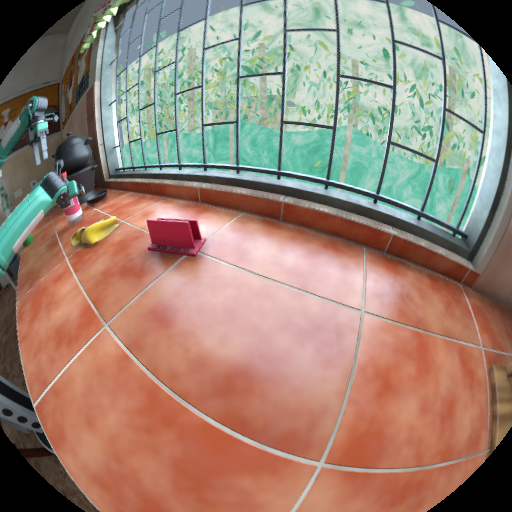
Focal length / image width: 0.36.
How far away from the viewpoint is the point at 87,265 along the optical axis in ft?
0.91

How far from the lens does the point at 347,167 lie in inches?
45.89

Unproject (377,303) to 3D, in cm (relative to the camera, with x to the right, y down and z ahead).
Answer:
(18.4, 7.2, 23.2)

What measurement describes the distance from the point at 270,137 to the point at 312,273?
1420 mm

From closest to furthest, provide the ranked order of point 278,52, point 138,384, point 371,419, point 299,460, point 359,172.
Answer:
point 299,460, point 371,419, point 138,384, point 359,172, point 278,52

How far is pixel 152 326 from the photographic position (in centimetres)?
19.7

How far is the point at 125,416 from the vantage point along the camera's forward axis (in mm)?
102

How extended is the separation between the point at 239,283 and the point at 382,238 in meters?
0.30

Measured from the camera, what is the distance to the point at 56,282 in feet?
0.74

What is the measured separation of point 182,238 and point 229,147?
56.89 inches

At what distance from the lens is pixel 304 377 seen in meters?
0.16

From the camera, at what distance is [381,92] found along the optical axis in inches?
73.26

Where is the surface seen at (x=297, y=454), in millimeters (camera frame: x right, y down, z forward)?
(37, 175, 93)

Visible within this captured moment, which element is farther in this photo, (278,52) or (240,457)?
(278,52)

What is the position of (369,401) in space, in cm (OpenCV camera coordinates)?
(11.9, 15.2, 12.5)

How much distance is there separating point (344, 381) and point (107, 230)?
22.92 inches

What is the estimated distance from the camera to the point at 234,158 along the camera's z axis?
59.29 inches

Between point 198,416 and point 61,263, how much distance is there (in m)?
0.47

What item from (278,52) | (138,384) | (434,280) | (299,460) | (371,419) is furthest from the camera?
(278,52)

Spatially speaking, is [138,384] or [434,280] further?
[434,280]

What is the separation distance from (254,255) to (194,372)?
21.0 cm

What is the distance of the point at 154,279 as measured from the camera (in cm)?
26.3

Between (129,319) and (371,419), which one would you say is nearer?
(371,419)
